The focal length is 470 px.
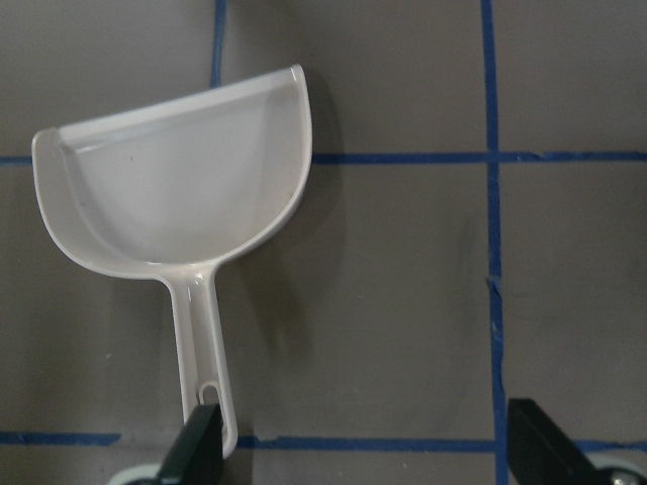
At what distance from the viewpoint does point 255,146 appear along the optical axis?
0.409 m

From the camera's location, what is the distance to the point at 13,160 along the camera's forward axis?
16.37 inches

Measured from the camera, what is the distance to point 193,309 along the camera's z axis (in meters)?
0.347

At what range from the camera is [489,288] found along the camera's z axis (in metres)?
0.392

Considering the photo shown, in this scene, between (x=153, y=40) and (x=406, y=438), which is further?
(x=153, y=40)

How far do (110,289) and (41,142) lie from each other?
5.49 inches

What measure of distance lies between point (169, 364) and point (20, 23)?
33.9 centimetres

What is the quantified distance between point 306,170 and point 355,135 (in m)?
0.055

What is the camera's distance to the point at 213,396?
1.152 ft

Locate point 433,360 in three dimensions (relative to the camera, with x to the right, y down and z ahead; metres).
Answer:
(0.089, 0.097, 0.389)

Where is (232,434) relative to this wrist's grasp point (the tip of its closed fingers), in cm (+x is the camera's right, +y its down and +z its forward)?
(-8.0, 8.3, 18.4)

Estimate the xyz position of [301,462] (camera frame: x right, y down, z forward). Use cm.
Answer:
(-2.0, 18.0, 38.6)

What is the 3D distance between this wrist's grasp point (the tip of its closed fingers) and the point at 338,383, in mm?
237

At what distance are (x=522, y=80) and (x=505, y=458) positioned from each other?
32.0cm

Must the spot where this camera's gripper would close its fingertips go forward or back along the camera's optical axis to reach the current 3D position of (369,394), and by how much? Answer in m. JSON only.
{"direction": "forward", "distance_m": 0.228}

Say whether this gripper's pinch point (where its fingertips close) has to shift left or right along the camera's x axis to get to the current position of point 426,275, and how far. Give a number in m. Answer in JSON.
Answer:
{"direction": "right", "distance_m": 0.073}

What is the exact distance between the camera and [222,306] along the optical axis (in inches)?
15.68

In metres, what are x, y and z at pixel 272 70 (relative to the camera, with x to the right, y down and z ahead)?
(-0.047, -0.152, 0.415)

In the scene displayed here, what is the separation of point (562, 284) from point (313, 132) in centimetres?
24.5

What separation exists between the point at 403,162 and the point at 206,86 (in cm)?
18.6

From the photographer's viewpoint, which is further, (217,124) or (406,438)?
(217,124)

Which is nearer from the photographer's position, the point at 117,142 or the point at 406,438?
the point at 406,438

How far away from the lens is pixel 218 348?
1.127ft

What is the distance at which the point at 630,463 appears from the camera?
37.7 cm

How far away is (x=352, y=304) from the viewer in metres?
0.395
